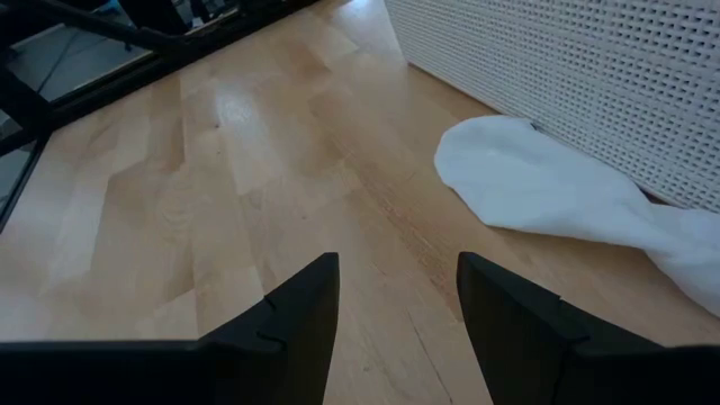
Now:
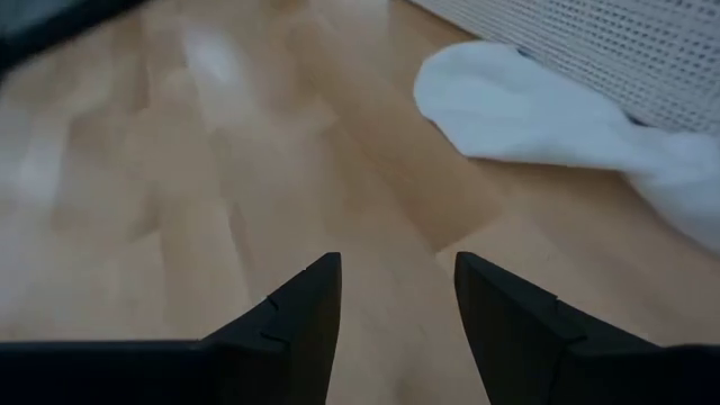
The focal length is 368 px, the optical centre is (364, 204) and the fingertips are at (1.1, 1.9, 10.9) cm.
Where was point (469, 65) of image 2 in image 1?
[487, 137]
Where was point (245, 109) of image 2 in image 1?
[274, 172]
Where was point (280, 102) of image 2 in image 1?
[306, 166]
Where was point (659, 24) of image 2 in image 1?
[663, 114]
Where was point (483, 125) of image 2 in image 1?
[502, 195]
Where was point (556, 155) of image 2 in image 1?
[573, 229]
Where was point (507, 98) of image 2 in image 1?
[523, 170]
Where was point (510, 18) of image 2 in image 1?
[522, 95]
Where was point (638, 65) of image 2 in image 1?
[647, 147]
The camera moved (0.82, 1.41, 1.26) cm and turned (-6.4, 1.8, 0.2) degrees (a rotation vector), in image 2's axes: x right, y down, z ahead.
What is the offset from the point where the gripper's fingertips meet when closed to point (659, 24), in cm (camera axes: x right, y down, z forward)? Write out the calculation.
Match in image 1: (663, 114)
Lens distortion: small
With the camera's turn undone = (663, 114) rotated by (6.4, -1.8, -0.2) degrees = (654, 71)
Parallax in y = 71 - 24 = 47 px
Pixels from centre = 71 - 204 = -133 px
Depth = (focal length · move down - pixels from centre · move ahead) / parallax = (368 · 1.41 - (-133) · 1.26) / 47 = (518.88 - (-167.58)) / 47 = 686.46 / 47 = 14.6 cm
Right of the camera ≈ 11.9 cm
Down from the camera ≈ -7.2 cm
From the fingertips = (right, down, depth) - fingertips = (11.9, -7.2, 14.6) - (1.1, 1.9, 10.9) = (10.8, -9.1, 3.7) cm
Would closing now pinch that exact spot? no
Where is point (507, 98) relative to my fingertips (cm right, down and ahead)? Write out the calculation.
Match in image 1: (523, 170)
Lens distortion: small
With the camera's turn undone = (523, 170) rotated by (6.4, -1.8, -0.2) degrees = (512, 128)
Parallax in y = 128 - 98 = 30 px
Pixels from centre = 128 - 204 = -76 px
Depth = (focal length · move down - pixels from centre · move ahead) / parallax = (368 · 1.41 - (-76) · 1.26) / 30 = (518.88 - (-95.76)) / 30 = 614.64 / 30 = 20.5 cm
Right of the camera = (x - centre x) · depth / focal length = (507 - 364) · 20.5 / 368 = 8.0 cm
Down from the camera = (y - centre y) · depth / focal length = (98 - 204) · 20.5 / 368 = -5.9 cm
From the fingertips = (right, down, depth) - fingertips = (8.0, -5.9, 20.5) - (1.1, 1.9, 10.9) = (6.9, -7.8, 9.6) cm
Would closing now pinch that exact spot? no
